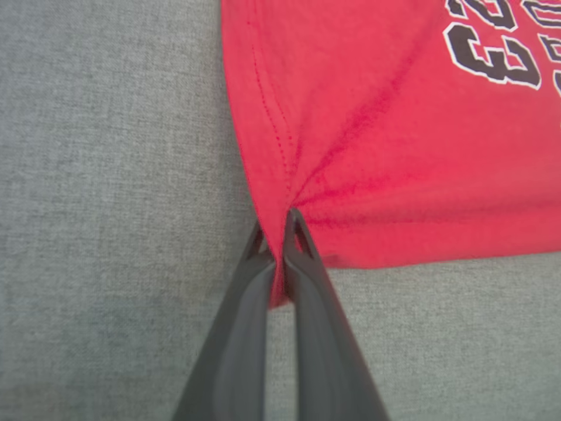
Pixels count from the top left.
depth at pixel [396, 278] - 13 centimeters
depth at pixel [18, 102] - 9 centimeters
depth at pixel [555, 244] - 16 centimeters
depth at pixel [10, 259] - 9 centimeters
depth at pixel [93, 209] - 10 centimeters
depth at pixel [235, 92] - 12 centimeters
depth of pixel [151, 148] - 10 centimeters
